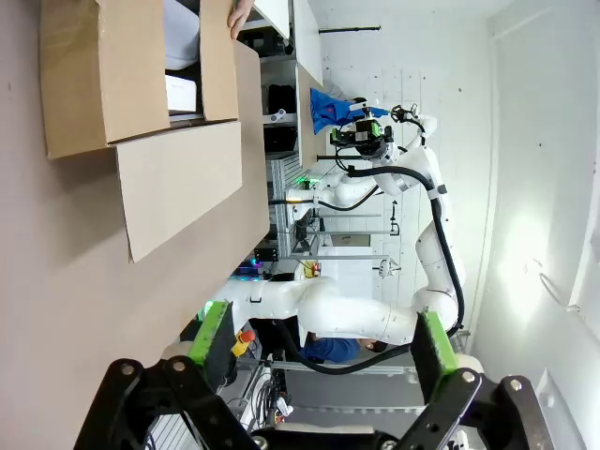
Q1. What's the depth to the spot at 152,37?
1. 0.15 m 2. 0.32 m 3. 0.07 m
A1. 2

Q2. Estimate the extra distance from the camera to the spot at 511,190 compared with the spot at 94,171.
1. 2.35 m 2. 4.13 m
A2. 1

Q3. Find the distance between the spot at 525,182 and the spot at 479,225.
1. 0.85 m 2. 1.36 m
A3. 1

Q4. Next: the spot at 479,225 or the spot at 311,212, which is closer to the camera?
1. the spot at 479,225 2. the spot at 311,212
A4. 2

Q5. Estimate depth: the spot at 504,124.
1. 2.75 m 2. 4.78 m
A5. 1

